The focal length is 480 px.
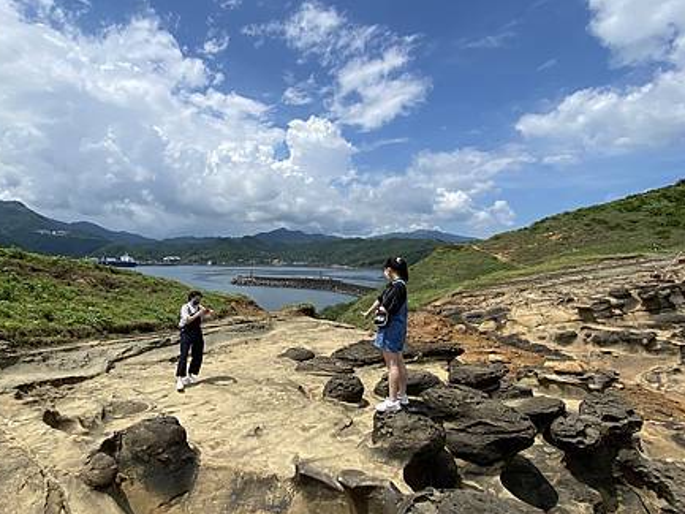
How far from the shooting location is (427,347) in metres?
14.0

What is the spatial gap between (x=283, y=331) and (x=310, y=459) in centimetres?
1106

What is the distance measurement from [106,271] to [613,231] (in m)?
32.3

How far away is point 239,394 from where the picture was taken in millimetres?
9474

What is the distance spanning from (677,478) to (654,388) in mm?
6607

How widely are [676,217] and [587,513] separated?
1321 inches

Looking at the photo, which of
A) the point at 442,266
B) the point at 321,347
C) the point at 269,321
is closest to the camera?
the point at 321,347

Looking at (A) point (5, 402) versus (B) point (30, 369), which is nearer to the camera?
(A) point (5, 402)

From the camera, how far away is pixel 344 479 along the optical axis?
6029mm

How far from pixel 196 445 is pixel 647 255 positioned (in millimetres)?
24476

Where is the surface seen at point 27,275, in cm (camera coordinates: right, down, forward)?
(-1263, 79, 1806)

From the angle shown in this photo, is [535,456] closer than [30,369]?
Yes

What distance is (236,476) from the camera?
645cm

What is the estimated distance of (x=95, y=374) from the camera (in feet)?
35.8

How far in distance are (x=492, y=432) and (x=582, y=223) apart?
117ft

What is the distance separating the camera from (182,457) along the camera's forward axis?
651 centimetres

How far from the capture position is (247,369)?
11.9 metres

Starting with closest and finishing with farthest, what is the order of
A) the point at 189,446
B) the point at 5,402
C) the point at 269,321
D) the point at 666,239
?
the point at 189,446
the point at 5,402
the point at 269,321
the point at 666,239

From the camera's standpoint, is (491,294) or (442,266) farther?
(442,266)

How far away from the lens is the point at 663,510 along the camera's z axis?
246 inches

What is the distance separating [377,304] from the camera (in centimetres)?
822

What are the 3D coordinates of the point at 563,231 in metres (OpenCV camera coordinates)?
(16.84, -1.96, 38.23)

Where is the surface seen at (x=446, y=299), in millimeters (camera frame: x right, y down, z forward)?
(5210, 2172, 24883)
